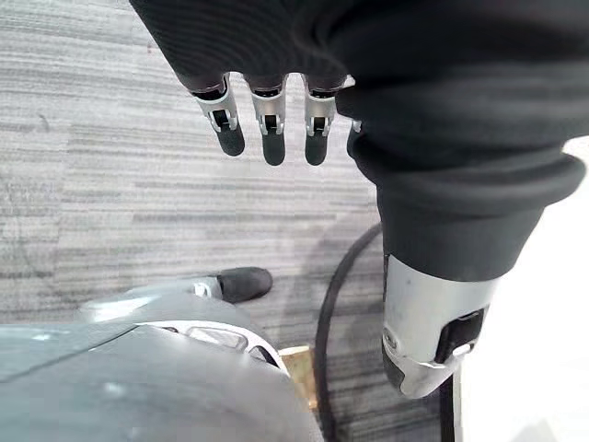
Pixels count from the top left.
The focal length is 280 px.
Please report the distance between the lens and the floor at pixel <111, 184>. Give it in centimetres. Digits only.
53.6
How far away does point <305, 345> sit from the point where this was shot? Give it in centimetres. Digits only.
55.9
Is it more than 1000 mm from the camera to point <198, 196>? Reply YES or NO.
NO
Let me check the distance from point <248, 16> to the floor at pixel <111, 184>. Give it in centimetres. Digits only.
58.5
